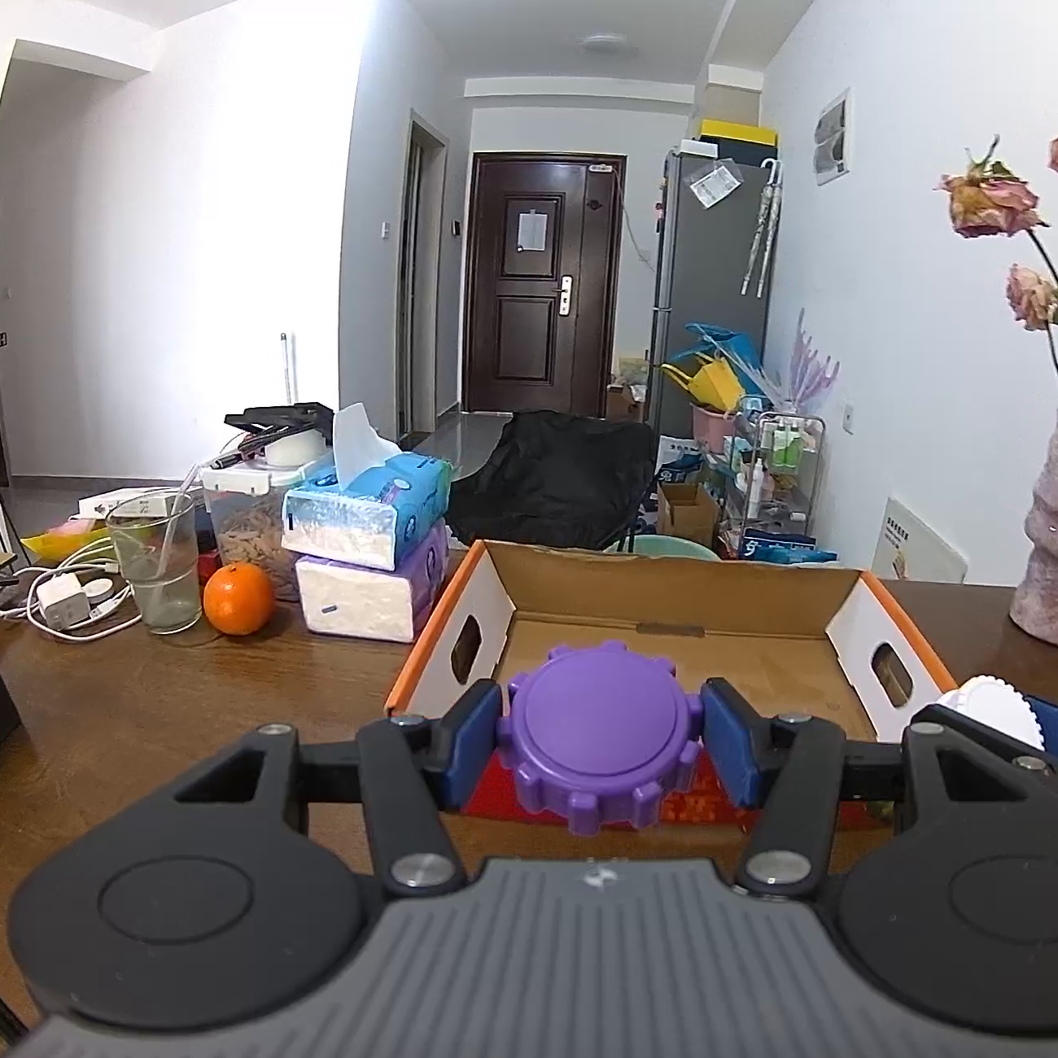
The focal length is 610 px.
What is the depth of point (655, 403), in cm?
303.0
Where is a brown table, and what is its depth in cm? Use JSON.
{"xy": [159, 716], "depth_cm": 33.2}
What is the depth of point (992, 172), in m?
0.30
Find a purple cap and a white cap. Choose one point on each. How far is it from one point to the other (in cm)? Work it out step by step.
Purple cap: pixel (604, 745), depth ≈ 13.4 cm
White cap: pixel (1001, 712), depth ≈ 14.1 cm
Gap in the image plane ≈ 11.2 cm
Depth gap = 14.1 - 13.4 = 0.7 cm
Straight-line distance = √(gap in the image plane² + depth gap²) = √(11.2² + 0.7²) = 11.2 cm
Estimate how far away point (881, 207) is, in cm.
148.3
